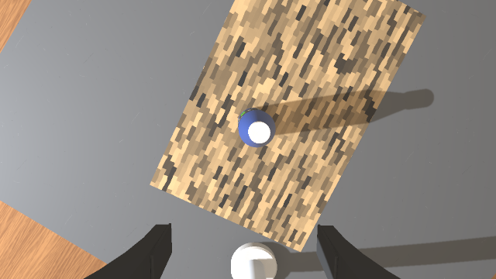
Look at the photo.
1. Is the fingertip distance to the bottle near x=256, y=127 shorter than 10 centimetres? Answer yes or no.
no
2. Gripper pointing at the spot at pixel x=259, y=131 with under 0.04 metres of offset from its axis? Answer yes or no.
yes
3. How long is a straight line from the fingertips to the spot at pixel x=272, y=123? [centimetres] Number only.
33.8
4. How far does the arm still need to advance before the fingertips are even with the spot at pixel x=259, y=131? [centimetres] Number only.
29.5
